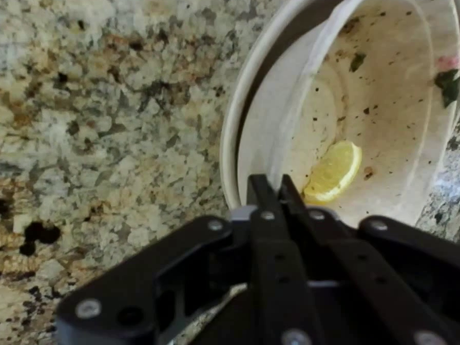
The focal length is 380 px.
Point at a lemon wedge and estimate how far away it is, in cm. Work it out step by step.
Pixel: (335, 171)
Edge pixels: (317, 162), (347, 187)
Span in pixels = √((347 - 317)² + (187 - 162)²) = 39 px
Actual span ≈ 3.0 cm
Depth = focal length × actual span / span in pixels = 380 × 3.0 / 39 = 29.2 cm
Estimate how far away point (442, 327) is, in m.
0.072
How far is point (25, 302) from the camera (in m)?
0.267
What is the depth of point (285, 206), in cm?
14.8
